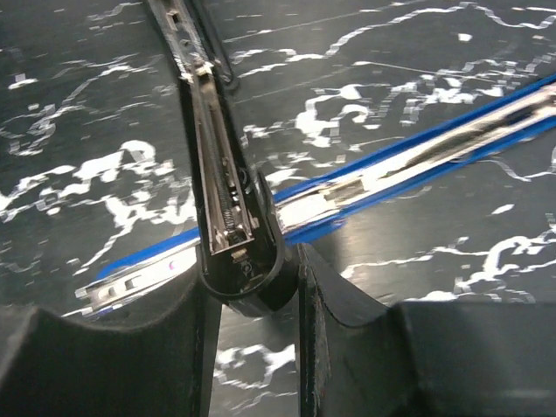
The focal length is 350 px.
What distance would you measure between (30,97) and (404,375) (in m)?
0.28

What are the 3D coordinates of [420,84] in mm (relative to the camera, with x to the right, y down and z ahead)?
(83, -73, 200)

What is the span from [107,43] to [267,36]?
10.6 centimetres

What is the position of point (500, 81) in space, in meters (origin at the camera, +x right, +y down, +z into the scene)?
(0.128, -0.073, 0.195)

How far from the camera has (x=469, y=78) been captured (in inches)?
7.77

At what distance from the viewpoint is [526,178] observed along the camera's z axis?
7.43 inches

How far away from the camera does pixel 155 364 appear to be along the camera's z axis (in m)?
0.05

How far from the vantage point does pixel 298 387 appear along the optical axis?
0.19 m

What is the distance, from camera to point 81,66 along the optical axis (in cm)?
22.6

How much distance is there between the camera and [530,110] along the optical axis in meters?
0.17

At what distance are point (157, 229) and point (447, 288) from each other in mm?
171

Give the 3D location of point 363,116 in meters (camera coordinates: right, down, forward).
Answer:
(0.050, -0.054, 0.202)

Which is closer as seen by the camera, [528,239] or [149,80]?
[528,239]

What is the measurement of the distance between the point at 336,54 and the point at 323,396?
19.1 centimetres

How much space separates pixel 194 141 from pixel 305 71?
11.0 cm

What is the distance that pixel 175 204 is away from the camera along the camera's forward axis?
0.688 feet

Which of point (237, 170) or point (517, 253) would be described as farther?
point (517, 253)

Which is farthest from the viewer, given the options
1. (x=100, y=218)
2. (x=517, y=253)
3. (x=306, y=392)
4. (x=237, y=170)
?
(x=100, y=218)

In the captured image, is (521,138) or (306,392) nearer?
(306,392)

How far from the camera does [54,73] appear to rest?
22.8 centimetres

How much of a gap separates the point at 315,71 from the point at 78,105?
0.507 feet

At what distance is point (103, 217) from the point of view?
214mm

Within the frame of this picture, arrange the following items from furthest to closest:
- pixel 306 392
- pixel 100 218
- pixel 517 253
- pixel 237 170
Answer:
pixel 100 218
pixel 517 253
pixel 237 170
pixel 306 392
